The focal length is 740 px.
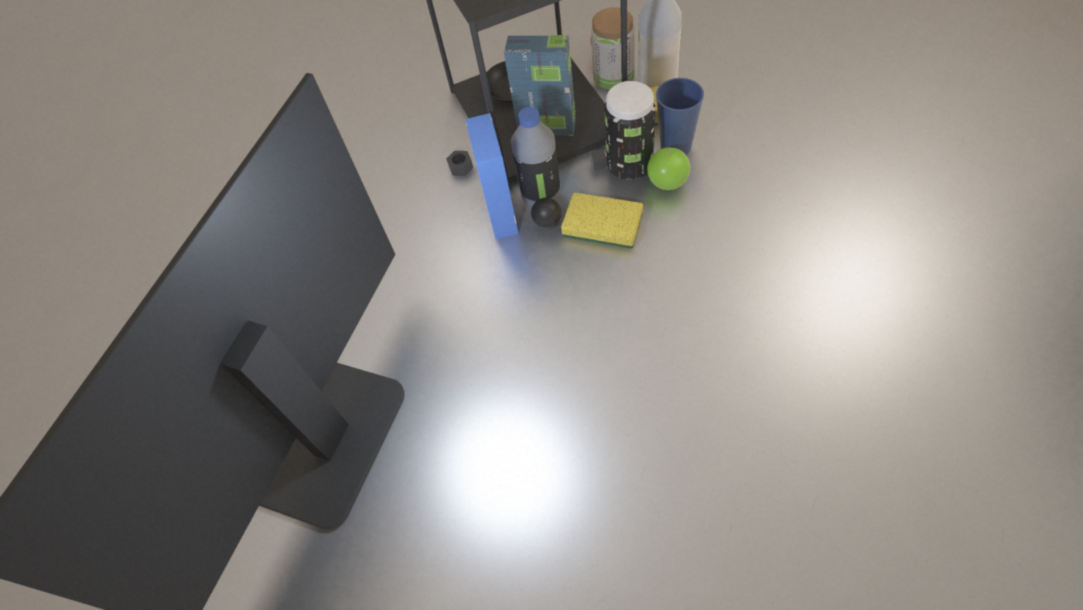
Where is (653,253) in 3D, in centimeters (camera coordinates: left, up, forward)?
(-17.1, 7.9, 112.8)

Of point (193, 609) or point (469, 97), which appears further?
point (469, 97)

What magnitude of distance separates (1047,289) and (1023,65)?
18.20 inches

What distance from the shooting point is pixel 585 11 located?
144.7 centimetres

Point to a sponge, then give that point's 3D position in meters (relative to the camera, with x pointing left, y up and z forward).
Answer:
(602,220), at (-0.095, 0.131, 1.141)

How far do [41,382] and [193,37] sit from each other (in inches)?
31.14

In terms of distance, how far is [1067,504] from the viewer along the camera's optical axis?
0.876 meters

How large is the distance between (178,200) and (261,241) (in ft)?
2.015

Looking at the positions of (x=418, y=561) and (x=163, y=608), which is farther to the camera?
(x=418, y=561)

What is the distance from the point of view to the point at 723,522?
906 mm

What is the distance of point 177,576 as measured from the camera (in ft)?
2.581

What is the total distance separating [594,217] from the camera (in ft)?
3.756

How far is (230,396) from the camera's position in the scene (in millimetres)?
800

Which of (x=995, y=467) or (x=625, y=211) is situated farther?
(x=625, y=211)

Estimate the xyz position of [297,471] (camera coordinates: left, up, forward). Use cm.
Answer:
(32.7, -22.3, 98.8)

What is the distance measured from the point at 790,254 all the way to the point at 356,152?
755mm

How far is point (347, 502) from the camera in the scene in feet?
3.142

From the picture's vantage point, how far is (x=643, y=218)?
45.86 inches

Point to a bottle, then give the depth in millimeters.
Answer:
(535, 158), 1102 millimeters
